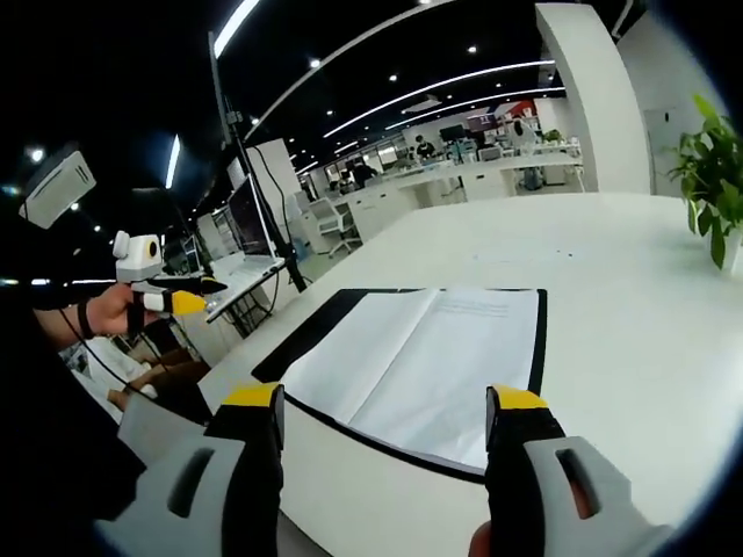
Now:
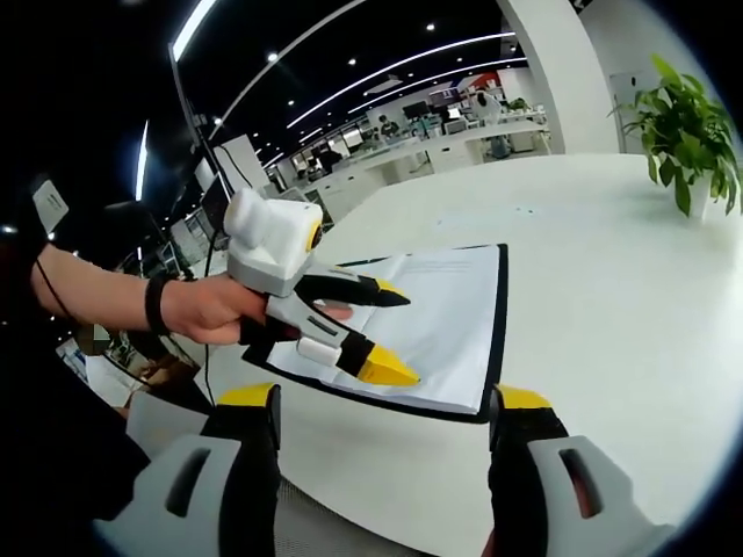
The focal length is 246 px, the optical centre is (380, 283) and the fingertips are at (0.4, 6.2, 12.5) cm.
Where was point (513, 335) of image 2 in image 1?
[549, 386]
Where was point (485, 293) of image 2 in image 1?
[523, 342]
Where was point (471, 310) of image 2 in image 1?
[508, 360]
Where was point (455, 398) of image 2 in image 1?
[482, 462]
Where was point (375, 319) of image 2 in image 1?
[403, 357]
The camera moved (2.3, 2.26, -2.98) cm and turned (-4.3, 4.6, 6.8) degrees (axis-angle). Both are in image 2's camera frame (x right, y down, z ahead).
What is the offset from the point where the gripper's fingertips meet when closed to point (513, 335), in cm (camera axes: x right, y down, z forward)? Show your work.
In image 1: (549, 386)
Lens distortion: too large to triangulate
Depth by eye ≈ 25.5 cm
Right of the camera ≈ 15.7 cm
Down from the camera ≈ 6.2 cm
Offset = (right, down, depth) - fingertips = (15.7, 6.2, 25.5) - (0.4, 6.2, 12.5) = (15.3, 0.0, 13.0) cm
Would closing now pinch that exact spot? no
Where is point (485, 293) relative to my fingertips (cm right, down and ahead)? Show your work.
In image 1: (523, 342)
Lens distortion: too large to triangulate
Depth by eye ≈ 32.2 cm
Right of the camera ≈ 14.7 cm
Down from the camera ≈ 1.3 cm
Offset = (right, down, depth) - fingertips = (14.7, 1.3, 32.2) - (0.4, 6.2, 12.5) = (14.3, -4.9, 19.7) cm
Would closing now pinch that exact spot? no
